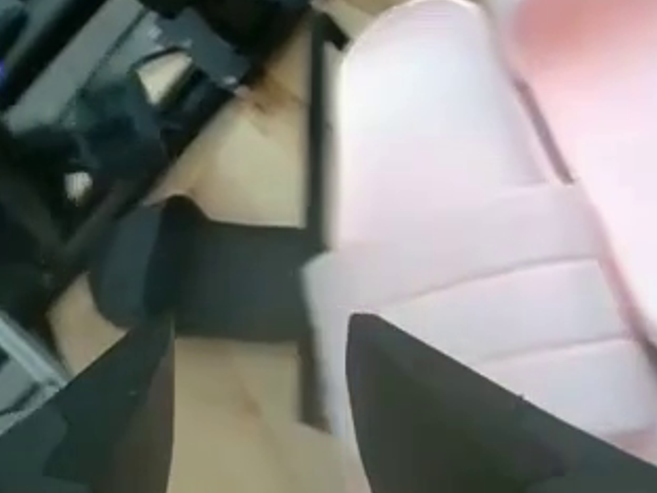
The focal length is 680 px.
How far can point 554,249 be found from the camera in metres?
0.210

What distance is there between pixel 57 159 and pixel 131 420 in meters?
0.269

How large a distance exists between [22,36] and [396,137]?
2.643 feet

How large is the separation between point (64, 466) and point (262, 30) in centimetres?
63.0

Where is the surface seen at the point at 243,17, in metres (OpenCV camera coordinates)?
(-0.081, -0.215, 0.633)

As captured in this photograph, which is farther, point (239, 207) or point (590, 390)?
point (239, 207)

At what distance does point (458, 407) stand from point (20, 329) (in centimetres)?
64.0

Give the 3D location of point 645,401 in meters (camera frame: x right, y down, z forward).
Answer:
(0.084, 0.042, 0.204)

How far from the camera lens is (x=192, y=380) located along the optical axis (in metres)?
0.542

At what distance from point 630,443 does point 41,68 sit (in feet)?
3.038

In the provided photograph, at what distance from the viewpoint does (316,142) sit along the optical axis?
12.03 inches

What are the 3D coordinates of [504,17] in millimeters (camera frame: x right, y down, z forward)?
(61, -81, 254)

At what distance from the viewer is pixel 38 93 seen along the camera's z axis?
95.0cm

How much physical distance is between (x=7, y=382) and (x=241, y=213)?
0.329m

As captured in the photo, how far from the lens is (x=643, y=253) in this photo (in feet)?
0.711

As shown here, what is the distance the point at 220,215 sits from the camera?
0.606 meters

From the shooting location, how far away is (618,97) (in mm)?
243

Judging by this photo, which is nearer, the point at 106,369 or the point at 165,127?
the point at 106,369

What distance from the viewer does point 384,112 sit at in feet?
0.962

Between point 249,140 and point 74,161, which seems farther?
point 249,140

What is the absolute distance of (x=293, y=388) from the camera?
488 mm

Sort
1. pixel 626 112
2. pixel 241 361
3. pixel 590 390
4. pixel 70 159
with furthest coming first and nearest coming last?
pixel 241 361, pixel 70 159, pixel 626 112, pixel 590 390

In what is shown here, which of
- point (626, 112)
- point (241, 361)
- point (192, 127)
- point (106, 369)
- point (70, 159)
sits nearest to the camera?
point (106, 369)
